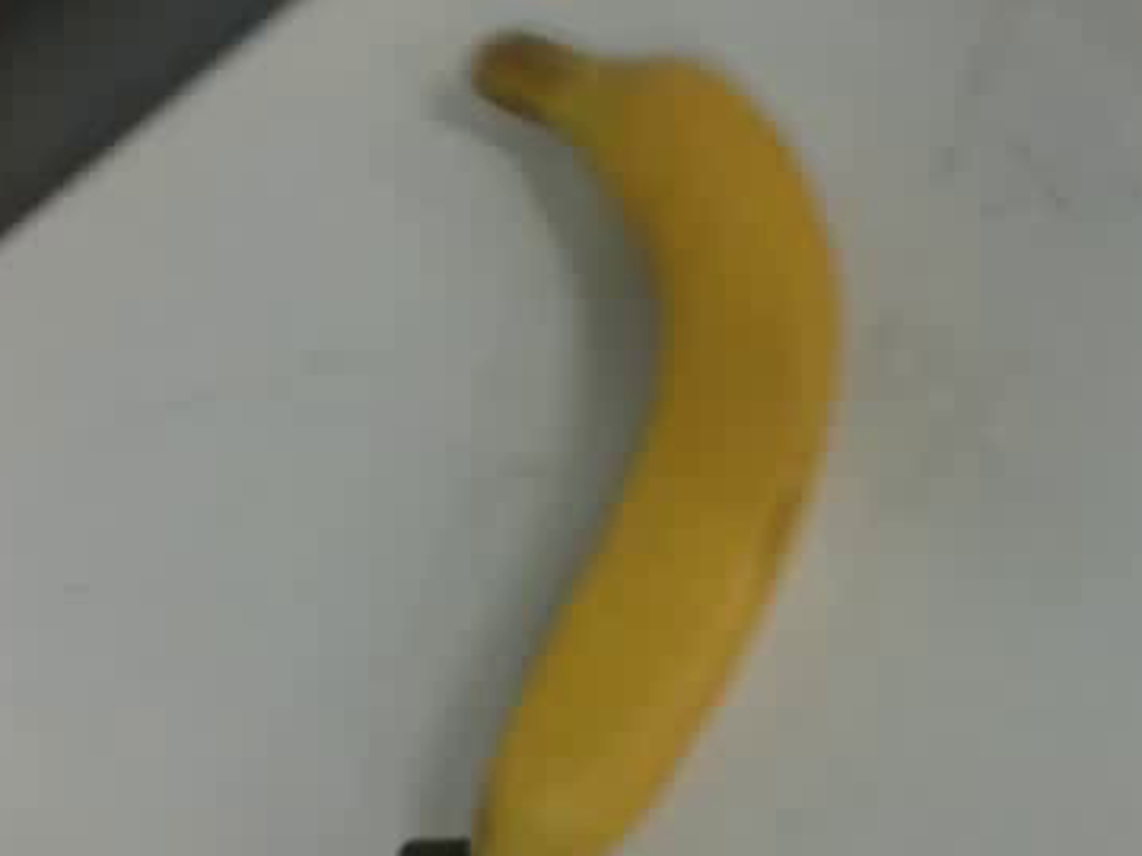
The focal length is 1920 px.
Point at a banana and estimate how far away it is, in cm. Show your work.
Position in the image: (675, 507)
Endpoints: (656, 58), (656, 803)
Size in the image = 803 - 58 = 745 px
Actual size ~ 15.3 cm
Distance = focal length * actual size / size in the image = 1920 * 15.3 / 745 = 39.4 cm
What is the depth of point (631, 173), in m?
0.395
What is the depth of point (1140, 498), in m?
0.401
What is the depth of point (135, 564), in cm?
41.8
